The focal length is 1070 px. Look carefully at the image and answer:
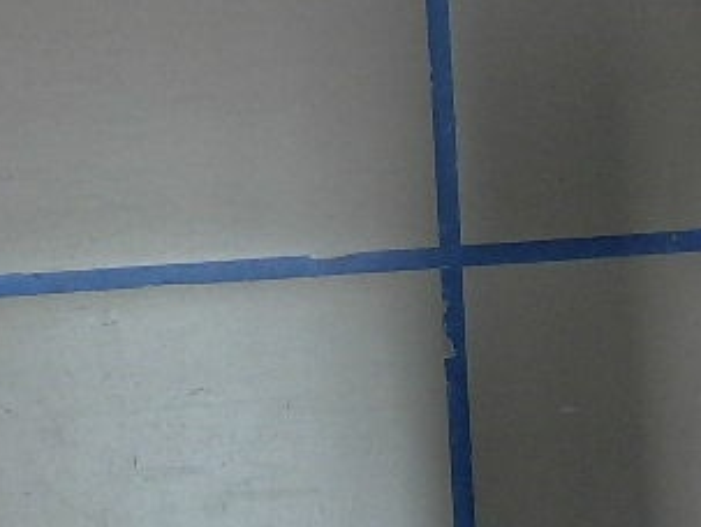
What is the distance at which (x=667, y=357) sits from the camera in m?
0.492

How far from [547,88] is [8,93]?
0.243m

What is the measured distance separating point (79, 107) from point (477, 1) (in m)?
0.185

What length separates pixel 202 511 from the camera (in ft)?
1.639

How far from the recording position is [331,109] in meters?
0.484

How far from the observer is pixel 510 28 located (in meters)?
0.481

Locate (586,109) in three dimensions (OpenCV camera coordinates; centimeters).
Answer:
(10.6, -6.9, 48.3)

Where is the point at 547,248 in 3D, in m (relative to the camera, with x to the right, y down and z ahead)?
(0.089, -0.007, 0.488)

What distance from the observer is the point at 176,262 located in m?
0.490

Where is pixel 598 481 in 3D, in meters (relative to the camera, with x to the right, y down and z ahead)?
(0.114, 0.101, 0.496)

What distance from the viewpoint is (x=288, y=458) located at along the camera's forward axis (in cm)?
49.7

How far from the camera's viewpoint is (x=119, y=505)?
1.640ft

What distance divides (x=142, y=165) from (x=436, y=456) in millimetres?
190

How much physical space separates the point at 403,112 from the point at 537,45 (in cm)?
6.7

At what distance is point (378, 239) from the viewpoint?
488 mm

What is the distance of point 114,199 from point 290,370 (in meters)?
0.112

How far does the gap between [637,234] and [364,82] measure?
0.141m

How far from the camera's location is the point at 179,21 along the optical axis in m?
0.482
